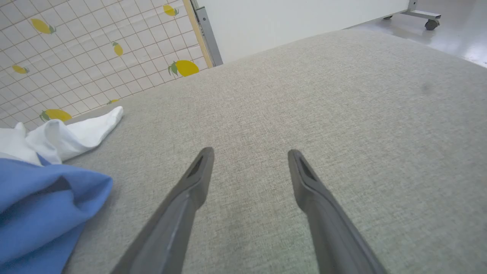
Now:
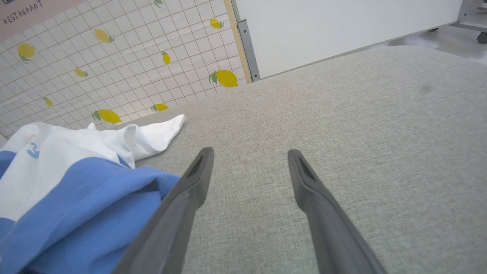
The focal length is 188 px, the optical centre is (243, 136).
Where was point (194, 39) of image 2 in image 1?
[148, 28]
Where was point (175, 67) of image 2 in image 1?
[129, 59]
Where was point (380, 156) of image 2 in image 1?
[310, 134]
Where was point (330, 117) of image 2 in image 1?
[269, 99]
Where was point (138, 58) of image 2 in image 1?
[86, 49]
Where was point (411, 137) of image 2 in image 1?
[341, 114]
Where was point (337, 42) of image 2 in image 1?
[298, 30]
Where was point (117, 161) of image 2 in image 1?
[34, 161]
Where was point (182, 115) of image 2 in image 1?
[120, 107]
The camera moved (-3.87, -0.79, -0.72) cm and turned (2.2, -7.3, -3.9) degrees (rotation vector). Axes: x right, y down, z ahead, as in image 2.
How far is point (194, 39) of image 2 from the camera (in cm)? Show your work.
Same point in image 1: (148, 28)
Lens distortion: small
Without the rotation = (148, 28) rotated by (-2.2, 7.3, 3.9) degrees = (185, 38)
Disparity in x = 185 - 194 = -9 px, too small to triangulate
Depth by eye ≈ 71.7 cm
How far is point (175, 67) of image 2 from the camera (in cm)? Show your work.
Same point in image 1: (129, 59)
Lens distortion: small
Without the rotation = (129, 59) rotated by (-2.2, 7.3, 3.9) degrees = (166, 66)
Disparity in x = 166 - 175 = -9 px, too small to triangulate
Depth by eye ≈ 77.3 cm
